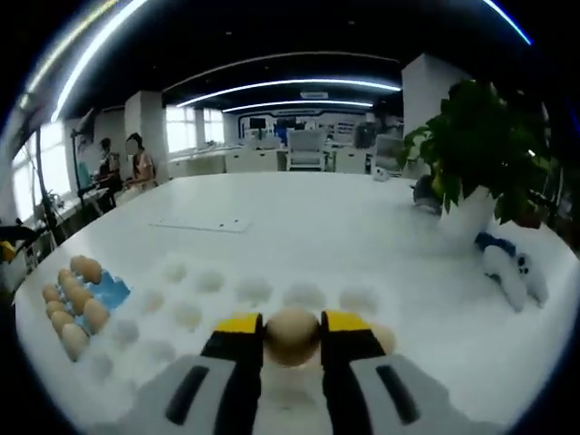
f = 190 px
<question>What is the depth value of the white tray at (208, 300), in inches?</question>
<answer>Roughly 6.5 inches.</answer>
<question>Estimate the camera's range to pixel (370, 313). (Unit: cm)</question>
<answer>Maybe 14.6 centimeters.</answer>
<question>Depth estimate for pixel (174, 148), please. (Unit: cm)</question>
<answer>Depth: 432.9 centimeters.</answer>
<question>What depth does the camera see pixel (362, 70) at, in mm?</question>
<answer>That's 3055 millimeters.</answer>
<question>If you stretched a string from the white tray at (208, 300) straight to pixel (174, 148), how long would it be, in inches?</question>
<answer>It's about 226.3 inches.</answer>
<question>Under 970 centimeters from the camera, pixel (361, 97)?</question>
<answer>yes</answer>
